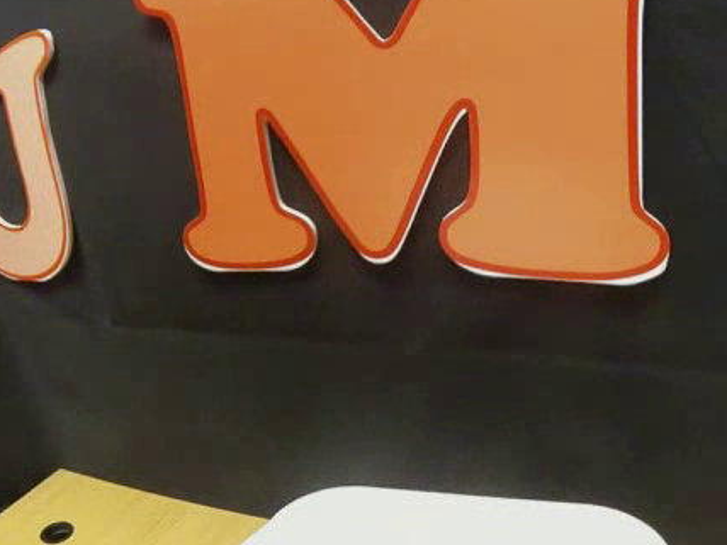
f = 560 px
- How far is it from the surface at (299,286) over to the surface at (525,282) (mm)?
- 162mm.
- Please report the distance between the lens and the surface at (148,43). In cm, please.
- 34.3cm.
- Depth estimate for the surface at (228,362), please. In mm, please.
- 466mm.
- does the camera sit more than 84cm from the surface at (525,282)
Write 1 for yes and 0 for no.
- 0
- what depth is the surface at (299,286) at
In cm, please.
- 40.0cm.
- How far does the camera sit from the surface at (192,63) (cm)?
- 33.7cm.
